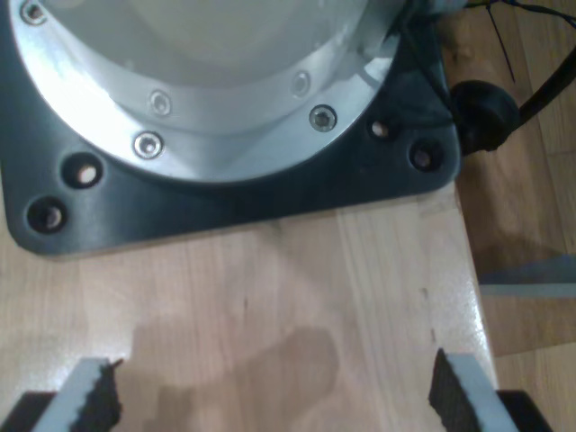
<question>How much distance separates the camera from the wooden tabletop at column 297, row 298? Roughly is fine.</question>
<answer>18 centimetres</answer>
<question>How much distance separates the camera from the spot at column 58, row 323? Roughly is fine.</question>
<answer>17 centimetres</answer>
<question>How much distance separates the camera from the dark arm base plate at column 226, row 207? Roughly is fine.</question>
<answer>16 centimetres</answer>
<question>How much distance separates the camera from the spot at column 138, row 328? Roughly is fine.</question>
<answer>18 centimetres</answer>
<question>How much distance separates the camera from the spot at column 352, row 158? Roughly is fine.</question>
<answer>17 centimetres</answer>
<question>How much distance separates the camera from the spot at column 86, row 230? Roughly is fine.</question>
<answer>17 centimetres</answer>
